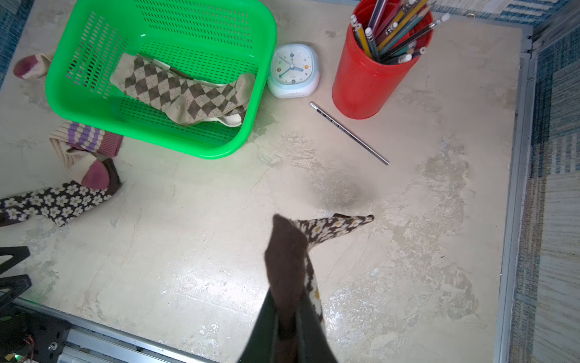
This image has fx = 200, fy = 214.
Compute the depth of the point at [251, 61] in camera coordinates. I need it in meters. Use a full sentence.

From the lens, the point at [251, 61] is about 0.436 m away.

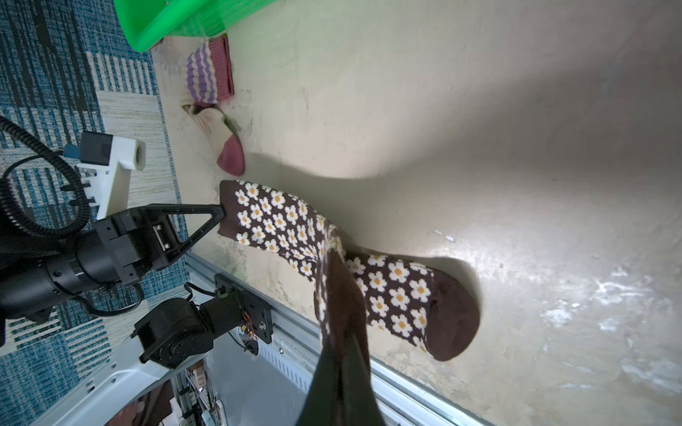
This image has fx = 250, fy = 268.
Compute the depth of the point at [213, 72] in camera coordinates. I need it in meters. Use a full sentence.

From the lens, the point at [213, 72] is about 0.360 m away.

